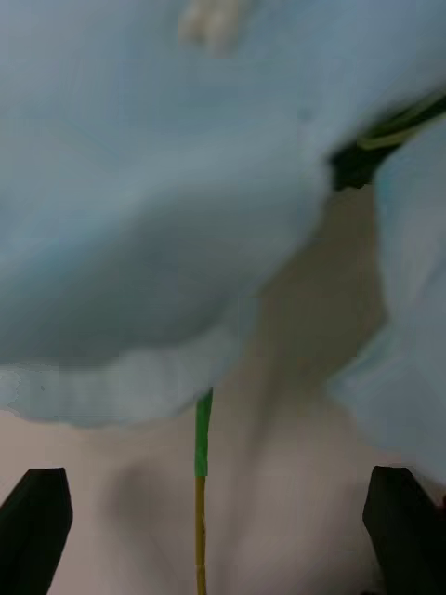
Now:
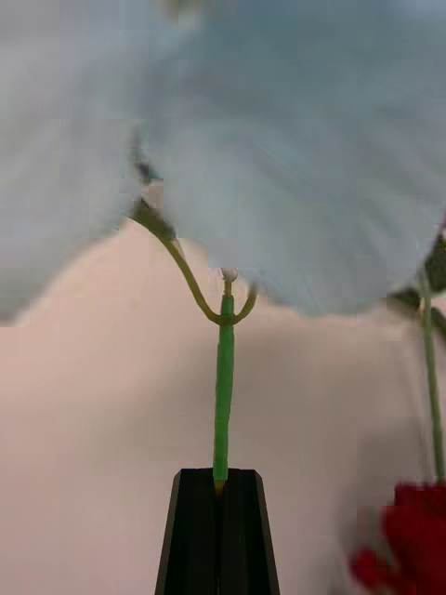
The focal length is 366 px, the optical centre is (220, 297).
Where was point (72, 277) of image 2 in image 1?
out of view
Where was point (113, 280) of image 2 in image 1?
out of view
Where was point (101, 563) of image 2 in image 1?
out of view
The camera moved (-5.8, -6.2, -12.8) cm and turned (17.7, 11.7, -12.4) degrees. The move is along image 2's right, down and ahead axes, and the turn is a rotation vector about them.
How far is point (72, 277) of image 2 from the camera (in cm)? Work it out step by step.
Same point in image 1: out of view, so can't triangulate
Depth ≈ 29.1 cm
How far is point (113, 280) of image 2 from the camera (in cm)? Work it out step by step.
Same point in image 1: out of view, so can't triangulate
Depth ≈ 29.3 cm
